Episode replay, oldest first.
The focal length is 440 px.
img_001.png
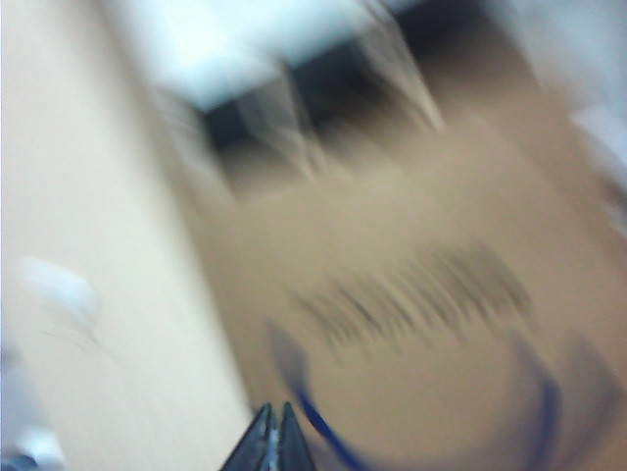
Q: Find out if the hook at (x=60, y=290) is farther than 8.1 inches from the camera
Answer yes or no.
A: Yes.
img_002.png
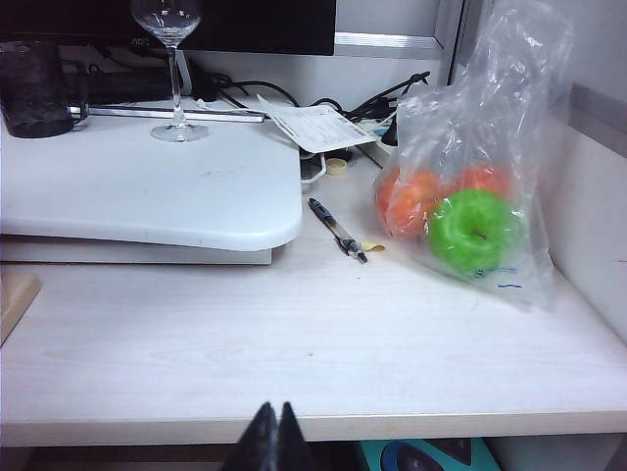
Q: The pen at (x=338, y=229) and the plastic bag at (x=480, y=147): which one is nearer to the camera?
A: The plastic bag sits closer.
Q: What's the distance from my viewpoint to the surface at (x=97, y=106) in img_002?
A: That's 24.9 inches.
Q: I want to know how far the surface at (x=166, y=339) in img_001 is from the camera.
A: I'd say 13.4 inches.
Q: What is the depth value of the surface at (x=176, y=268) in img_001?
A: It's roughly 13.1 inches from the lens.
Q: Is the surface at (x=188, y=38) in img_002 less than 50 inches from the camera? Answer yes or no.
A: Yes.
